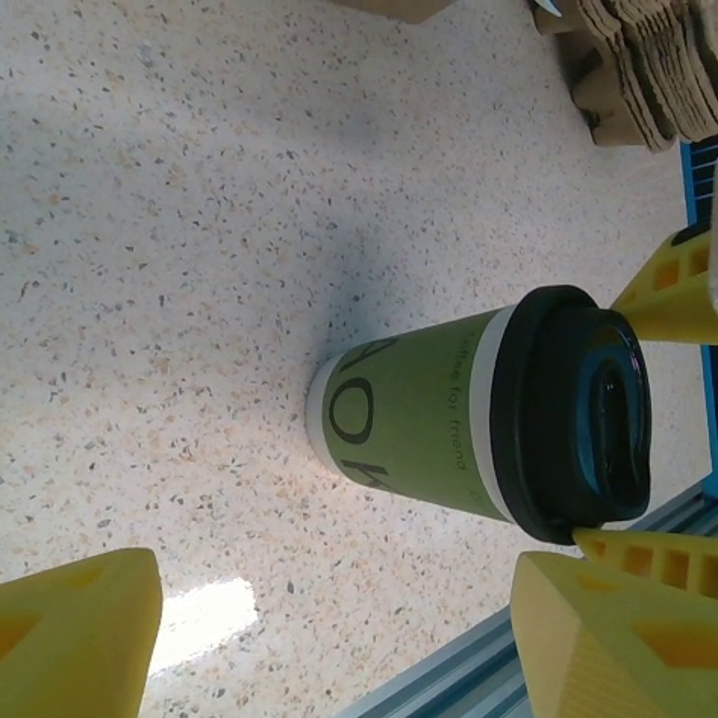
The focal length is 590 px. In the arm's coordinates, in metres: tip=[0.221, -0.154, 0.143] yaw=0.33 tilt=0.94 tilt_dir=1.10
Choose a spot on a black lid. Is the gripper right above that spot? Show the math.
Black lid: at (571, 393)
Where the gripper would land: (51, 505)
Offset right in the image ≈ 0.105 m
Offset up in the image ≈ 0.035 m
Image right, in the arm's axes = (cos(yaw), sin(yaw)) = (cos(0.33), sin(0.33)) = (0.946, 0.324)
Image up, in the arm's axes = (-sin(yaw), cos(yaw)) = (-0.324, 0.946)
Move = offset right * image right + offset up * image up = 0.105 * (0.946, 0.324) + 0.035 * (-0.324, 0.946) = (0.088, 0.067) m
Target = tip + move = (0.221, -0.154) + (0.088, 0.067) = (0.309, -0.087) m
Distance to move = sqrt(0.088^2 + 0.067^2) = 0.111 m
Lined up (within 0.02 m)? 0.111 >= 0.02, so no
